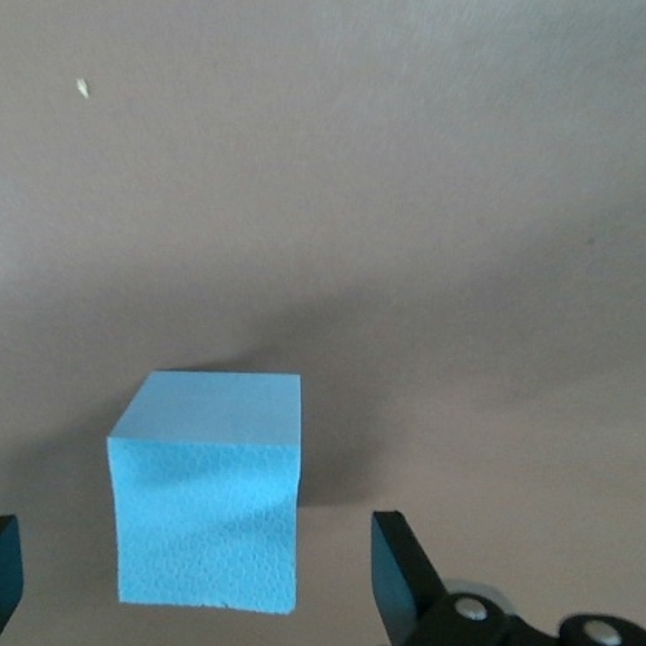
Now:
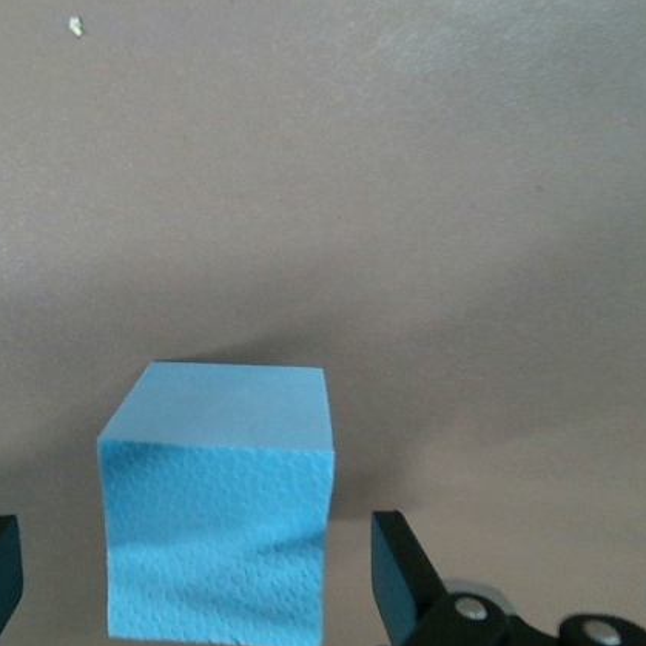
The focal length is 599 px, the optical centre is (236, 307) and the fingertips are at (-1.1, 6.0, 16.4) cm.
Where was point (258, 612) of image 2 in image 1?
[242, 580]
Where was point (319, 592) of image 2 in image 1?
[293, 562]
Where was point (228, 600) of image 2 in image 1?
[218, 570]
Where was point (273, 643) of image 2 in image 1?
[255, 605]
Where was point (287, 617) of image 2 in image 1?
[266, 583]
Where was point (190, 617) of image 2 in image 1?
[186, 584]
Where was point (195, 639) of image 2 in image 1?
[190, 602]
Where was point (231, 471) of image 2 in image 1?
[217, 463]
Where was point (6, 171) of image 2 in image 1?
[24, 209]
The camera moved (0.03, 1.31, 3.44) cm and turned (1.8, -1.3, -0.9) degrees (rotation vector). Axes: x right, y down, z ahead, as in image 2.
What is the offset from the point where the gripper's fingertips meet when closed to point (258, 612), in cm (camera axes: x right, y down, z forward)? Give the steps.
Same point in image 1: (242, 580)
Lens distortion: small
Without the rotation = (242, 580) rotated by (-1.8, 1.3, 0.9) degrees = (251, 603)
Disparity in y = 603 − 612 = -9 px, too small to triangulate
Estimated depth ≈ 14.7 cm
Right of the camera = (x − centre x) × depth ÷ focal length = (258 − 236) × 14.7 ÷ 599 = 0.5 cm
Down from the camera = (y − centre y) × depth ÷ focal length = (612 − 307) × 14.7 ÷ 599 = 7.5 cm
From the fingertips = (right, down, depth) − fingertips = (0.5, 7.5, 14.7) − (-1.1, 6.0, 16.4) = (1.6, 1.5, -1.7) cm
Between the fingers? maybe
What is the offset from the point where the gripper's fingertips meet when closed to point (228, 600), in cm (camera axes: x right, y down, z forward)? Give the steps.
Same point in image 1: (218, 570)
Lens distortion: small
Without the rotation = (218, 570) rotated by (-1.8, 1.3, 0.9) degrees = (227, 592)
Disparity in y = 592 − 600 = -8 px, too small to triangulate
Estimated depth ≈ 14.7 cm
Right of the camera = (x − centre x) × depth ÷ focal length = (228 − 236) × 14.7 ÷ 599 = -0.2 cm
Down from the camera = (y − centre y) × depth ÷ focal length = (600 − 307) × 14.7 ÷ 599 = 7.2 cm
From the fingertips = (right, down, depth) − fingertips = (-0.2, 7.2, 14.7) − (-1.1, 6.0, 16.4) = (0.9, 1.2, -1.7) cm
Between the fingers? maybe
